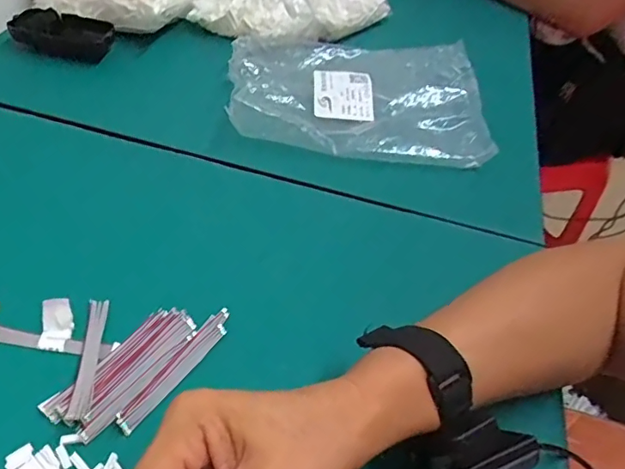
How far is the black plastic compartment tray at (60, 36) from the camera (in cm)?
56.8
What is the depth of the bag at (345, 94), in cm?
52.6
